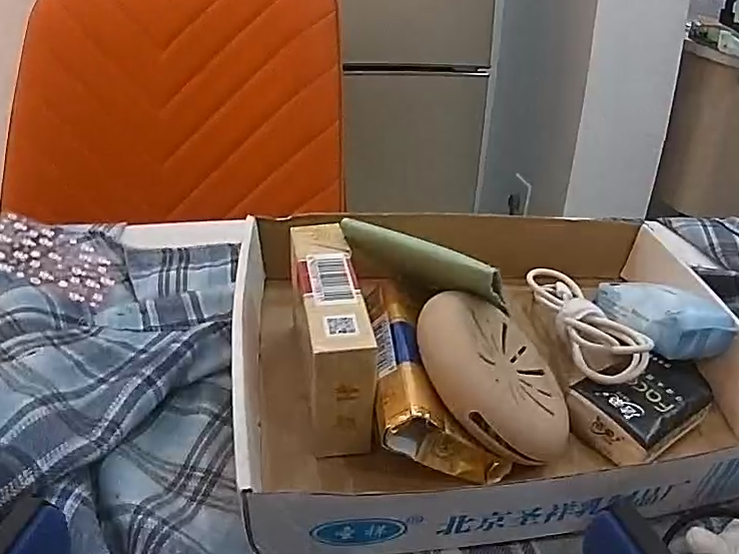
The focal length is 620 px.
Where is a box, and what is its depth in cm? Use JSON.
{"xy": [326, 303], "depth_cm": 22.7}
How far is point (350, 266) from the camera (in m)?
0.247
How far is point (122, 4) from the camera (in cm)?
53.7
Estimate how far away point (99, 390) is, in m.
0.251
